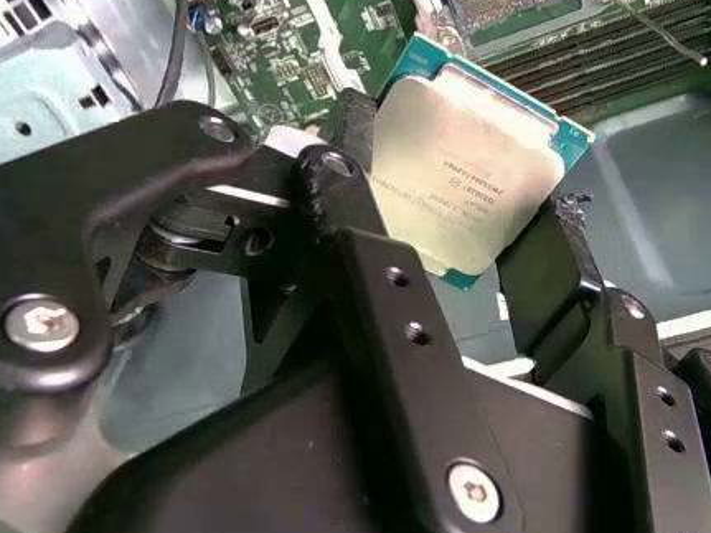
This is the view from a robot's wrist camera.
Q: How far is the cpu @ x=467, y=172 from where the picture was taken in centimeters?
A: Approx. 14.1 cm.
Q: From this vantage point, how far off is point x=256, y=162 in centimeters?
A: Approx. 11.2 cm.
Q: Which of point x=396, y=436 and point x=690, y=55 is at the front, depth-wise?
A: Point x=396, y=436.
Q: In this image, which is closer: point x=538, y=523 or point x=177, y=302?
A: Point x=538, y=523.
Q: Point x=690, y=55 and the cpu @ x=467, y=172: distance in centimeters?
A: Approx. 20.9 cm.
Q: Estimate, in the real 3D scene, the distance from point x=396, y=436 to point x=433, y=386. Use centimeters.
A: Approx. 0.9 cm.
Q: How far away from the viewer does point x=433, y=386 sit in centimeters?
A: Approx. 7.2 cm.
Q: From the viewpoint of this shot, is point x=388, y=388 under 5 cm away? Answer yes or no.
A: No.
